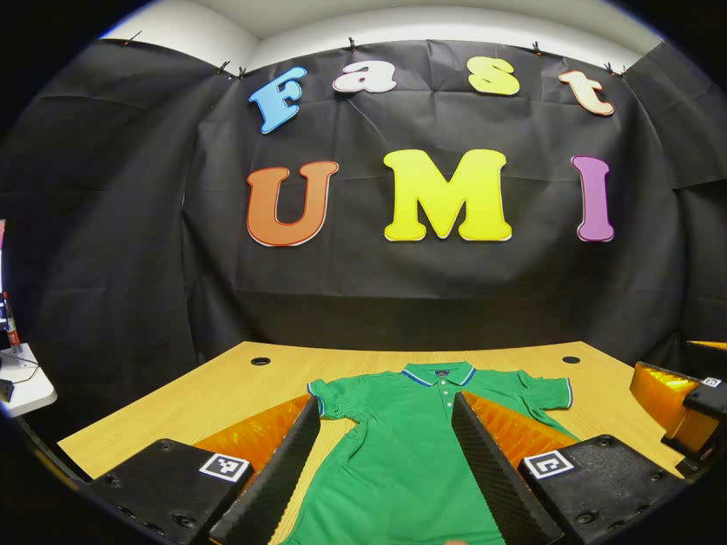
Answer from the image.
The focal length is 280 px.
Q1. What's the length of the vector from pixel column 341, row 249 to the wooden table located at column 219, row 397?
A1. 50.9cm

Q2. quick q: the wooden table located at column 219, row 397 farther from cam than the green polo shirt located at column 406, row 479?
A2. yep

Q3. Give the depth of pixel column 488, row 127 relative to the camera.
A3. 66.8cm

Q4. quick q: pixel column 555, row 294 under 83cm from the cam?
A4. yep

